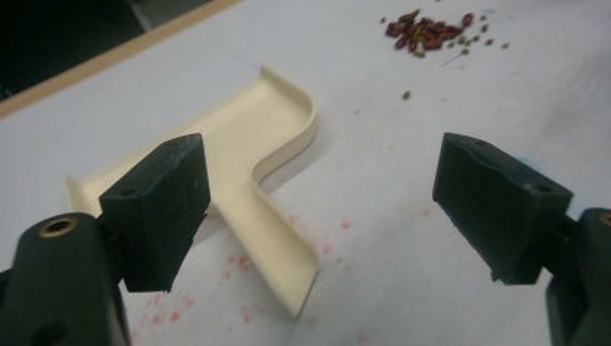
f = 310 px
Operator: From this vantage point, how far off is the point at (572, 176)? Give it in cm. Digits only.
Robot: 17.3
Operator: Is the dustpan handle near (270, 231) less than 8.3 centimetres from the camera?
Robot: No
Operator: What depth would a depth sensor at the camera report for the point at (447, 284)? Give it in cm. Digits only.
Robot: 14.9
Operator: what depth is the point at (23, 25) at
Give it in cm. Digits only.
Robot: 134.6
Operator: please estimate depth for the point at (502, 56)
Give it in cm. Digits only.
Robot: 24.8
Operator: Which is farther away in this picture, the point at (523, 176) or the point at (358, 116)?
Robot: point at (358, 116)
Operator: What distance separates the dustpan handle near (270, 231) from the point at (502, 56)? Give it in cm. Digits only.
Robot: 22.8
